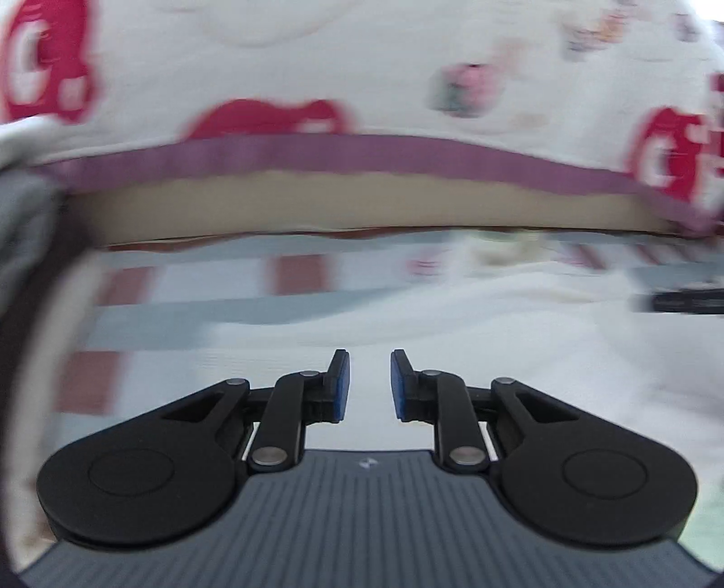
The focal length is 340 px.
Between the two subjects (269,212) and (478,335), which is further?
(269,212)

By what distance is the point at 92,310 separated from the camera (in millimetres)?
271

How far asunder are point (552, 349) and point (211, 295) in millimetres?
333

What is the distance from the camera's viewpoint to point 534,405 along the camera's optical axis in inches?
3.12

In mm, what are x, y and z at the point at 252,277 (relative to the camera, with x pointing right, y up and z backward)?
(-115, 5, -338)

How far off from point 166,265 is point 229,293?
0.10 metres

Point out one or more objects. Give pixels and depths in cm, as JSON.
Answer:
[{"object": "garment", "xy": [521, 326], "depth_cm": 29.7}]

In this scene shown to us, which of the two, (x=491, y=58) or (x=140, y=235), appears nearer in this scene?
(x=491, y=58)

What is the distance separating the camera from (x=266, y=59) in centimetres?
27.7

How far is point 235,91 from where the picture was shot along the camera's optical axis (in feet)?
0.95

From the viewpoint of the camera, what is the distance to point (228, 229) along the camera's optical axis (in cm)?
39.5

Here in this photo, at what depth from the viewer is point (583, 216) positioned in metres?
0.48

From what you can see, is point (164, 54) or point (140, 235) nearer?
point (164, 54)

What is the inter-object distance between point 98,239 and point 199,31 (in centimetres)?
29.6

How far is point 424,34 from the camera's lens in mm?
283

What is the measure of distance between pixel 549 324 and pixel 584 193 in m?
0.27

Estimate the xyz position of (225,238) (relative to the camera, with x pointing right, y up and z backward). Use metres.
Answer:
(-0.170, 0.054, -0.387)

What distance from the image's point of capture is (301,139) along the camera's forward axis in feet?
1.11
